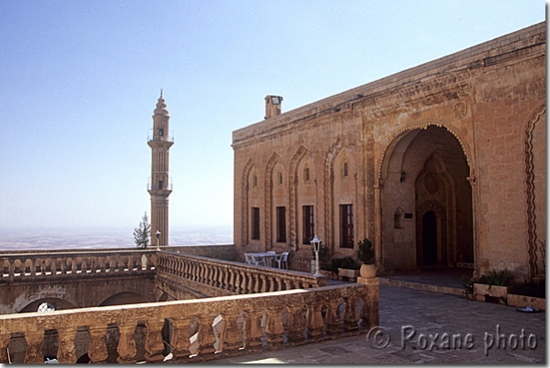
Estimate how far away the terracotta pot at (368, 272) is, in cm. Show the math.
Opposite edges: (359, 270), (377, 270)
True size ≈ 25.5 cm
Size in pixels = 377 − 359 = 18 px
Focal length ≈ 480 px
Distance from the camera = focal length × true size / size in pixels = 480 × 25.5 / 18 = 680.0 cm
